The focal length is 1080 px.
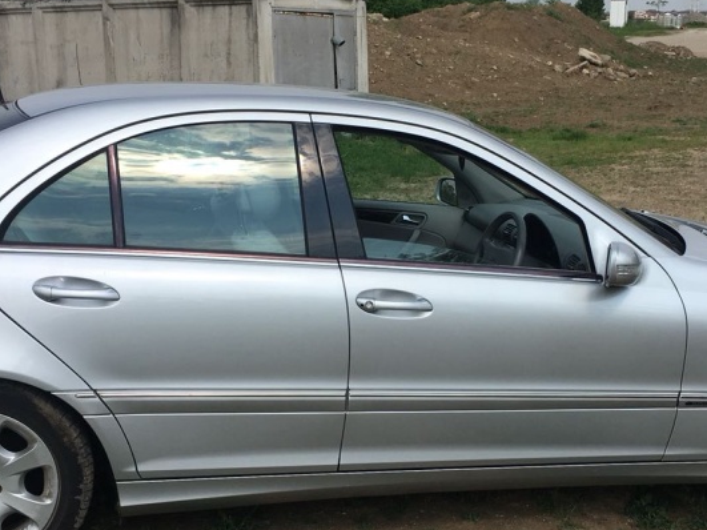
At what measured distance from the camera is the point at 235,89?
12.8 ft

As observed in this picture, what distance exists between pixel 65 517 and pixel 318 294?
1077 mm

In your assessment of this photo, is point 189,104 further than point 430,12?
No

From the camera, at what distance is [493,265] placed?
374 cm

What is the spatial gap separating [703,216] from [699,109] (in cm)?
1159

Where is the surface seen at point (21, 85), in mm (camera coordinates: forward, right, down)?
(20725, -6202, -3350)

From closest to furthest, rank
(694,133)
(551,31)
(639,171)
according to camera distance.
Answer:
1. (639,171)
2. (694,133)
3. (551,31)

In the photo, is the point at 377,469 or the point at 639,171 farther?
the point at 639,171

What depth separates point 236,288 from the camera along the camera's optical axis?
345cm

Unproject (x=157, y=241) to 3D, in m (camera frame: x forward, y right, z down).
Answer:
(3.51, -0.63, -0.07)

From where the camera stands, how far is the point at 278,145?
3.69 meters

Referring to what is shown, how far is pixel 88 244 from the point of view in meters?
3.46

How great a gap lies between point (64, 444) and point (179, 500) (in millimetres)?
429

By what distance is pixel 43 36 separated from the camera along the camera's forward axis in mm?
19938

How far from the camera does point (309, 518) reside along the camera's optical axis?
406 cm

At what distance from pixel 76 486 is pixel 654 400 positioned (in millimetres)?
1985

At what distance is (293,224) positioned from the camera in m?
3.60

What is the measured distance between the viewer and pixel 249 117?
12.1ft

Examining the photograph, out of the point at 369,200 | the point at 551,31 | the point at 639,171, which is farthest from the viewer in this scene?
the point at 551,31

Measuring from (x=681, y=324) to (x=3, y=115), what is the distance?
8.16 ft

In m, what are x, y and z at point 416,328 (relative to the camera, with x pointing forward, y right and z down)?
(3.55, 0.21, 0.21)

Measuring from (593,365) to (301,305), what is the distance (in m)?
1.04

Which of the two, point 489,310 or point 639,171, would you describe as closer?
point 489,310
